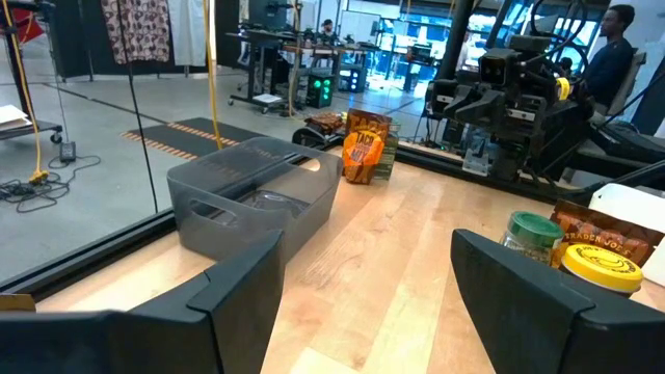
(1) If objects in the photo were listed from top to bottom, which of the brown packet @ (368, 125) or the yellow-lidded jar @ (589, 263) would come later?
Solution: the yellow-lidded jar
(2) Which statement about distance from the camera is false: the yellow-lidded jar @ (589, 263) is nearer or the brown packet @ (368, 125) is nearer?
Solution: the brown packet is nearer
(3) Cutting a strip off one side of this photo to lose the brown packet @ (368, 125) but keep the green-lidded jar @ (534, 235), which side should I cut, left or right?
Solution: left
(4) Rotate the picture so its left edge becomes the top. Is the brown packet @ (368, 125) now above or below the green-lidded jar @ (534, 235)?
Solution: above
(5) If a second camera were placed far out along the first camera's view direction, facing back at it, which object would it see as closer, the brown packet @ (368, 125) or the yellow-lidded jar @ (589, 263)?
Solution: the brown packet
